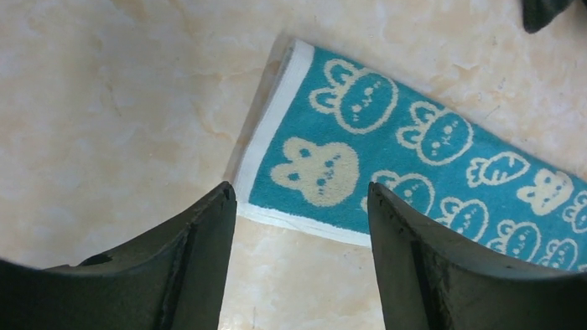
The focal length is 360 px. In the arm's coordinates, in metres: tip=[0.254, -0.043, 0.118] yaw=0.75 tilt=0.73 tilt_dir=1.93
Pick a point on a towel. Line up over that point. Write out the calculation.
Towel: pixel (350, 131)
Spot straight below the gripper: (251, 144)
Gap right in the picture ≈ 0.072 m
Gap up in the picture ≈ 0.005 m
Picture right, in the arm's axes = (cos(yaw), sin(yaw)) = (cos(0.75), sin(0.75)) = (0.732, 0.682)
Picture up, in the arm's axes = (-sin(yaw), cos(yaw)) = (-0.682, 0.732)
Move = gap right * picture right + gap up * picture up = 0.072 * (0.732, 0.682) + 0.005 * (-0.682, 0.732) = (0.049, 0.053) m
Goal = tip + move = (0.254, -0.043) + (0.049, 0.053) = (0.303, 0.010) m
Distance to move = sqrt(0.049^2 + 0.053^2) = 0.072 m
Lined up before moving (within 0.02 m)? 0.072 >= 0.02, so no
